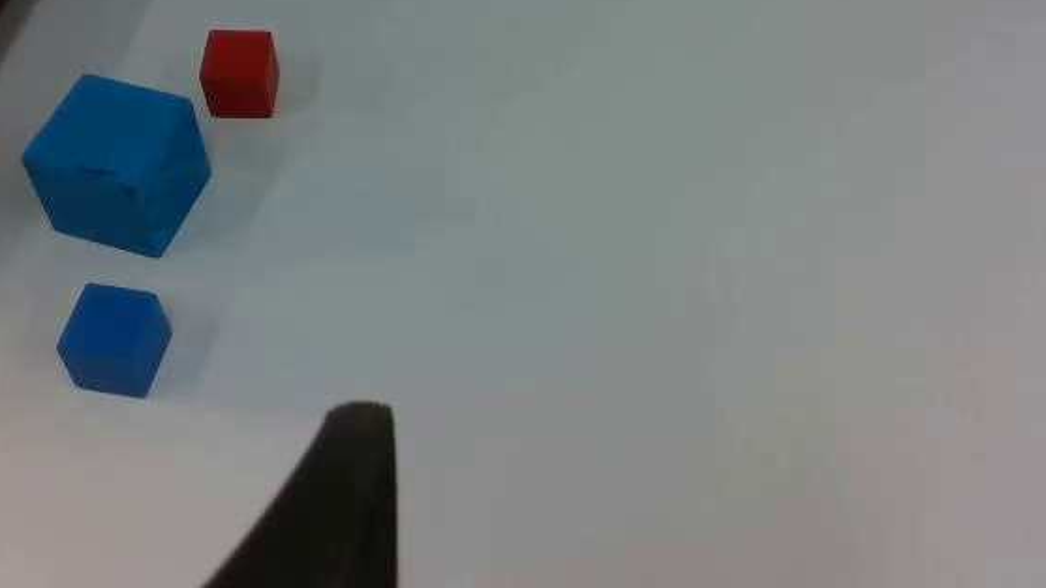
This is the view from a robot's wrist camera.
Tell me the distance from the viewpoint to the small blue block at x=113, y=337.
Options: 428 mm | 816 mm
428 mm

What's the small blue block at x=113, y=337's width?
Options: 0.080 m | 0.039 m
0.039 m

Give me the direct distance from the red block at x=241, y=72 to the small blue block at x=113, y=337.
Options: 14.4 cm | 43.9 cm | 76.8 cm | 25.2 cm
14.4 cm

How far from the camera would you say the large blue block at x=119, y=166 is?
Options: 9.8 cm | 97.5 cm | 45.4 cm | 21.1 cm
45.4 cm

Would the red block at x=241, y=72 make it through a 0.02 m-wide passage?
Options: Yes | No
No

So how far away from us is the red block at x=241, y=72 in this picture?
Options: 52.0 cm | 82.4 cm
52.0 cm

